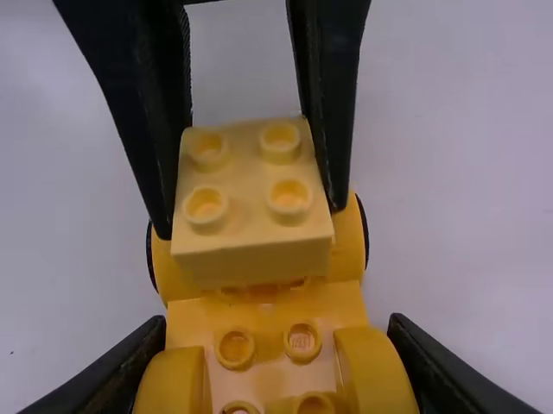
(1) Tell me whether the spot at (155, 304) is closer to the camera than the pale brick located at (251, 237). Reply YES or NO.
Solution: NO
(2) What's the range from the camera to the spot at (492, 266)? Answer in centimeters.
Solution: 11.2 centimeters from the camera.
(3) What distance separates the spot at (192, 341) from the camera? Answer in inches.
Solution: Looks like 3.2 inches.
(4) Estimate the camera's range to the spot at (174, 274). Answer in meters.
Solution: Approximately 0.088 meters.
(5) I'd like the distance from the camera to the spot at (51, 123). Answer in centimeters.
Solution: The camera is 15.5 centimeters from the spot at (51, 123).
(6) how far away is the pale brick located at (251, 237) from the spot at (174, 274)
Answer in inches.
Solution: Around 1.2 inches, point to point.
